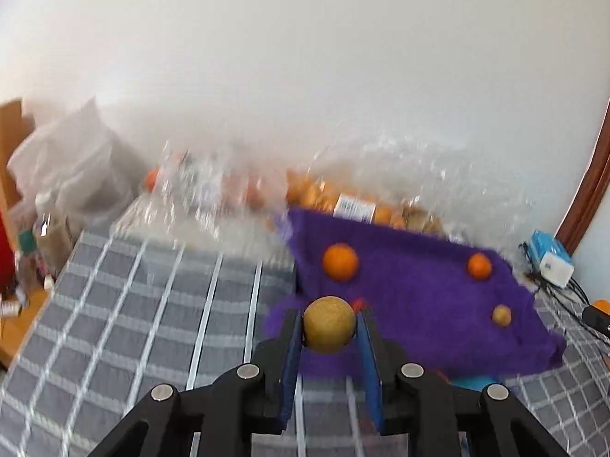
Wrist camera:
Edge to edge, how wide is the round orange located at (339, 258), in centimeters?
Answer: Probably around 4.2 centimeters.
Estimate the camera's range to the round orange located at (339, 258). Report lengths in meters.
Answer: 0.303 meters from the camera.
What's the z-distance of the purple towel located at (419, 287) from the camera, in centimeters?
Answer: Roughly 33.8 centimeters from the viewpoint.
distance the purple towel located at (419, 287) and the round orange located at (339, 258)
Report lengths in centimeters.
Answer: My estimate is 11.4 centimeters.
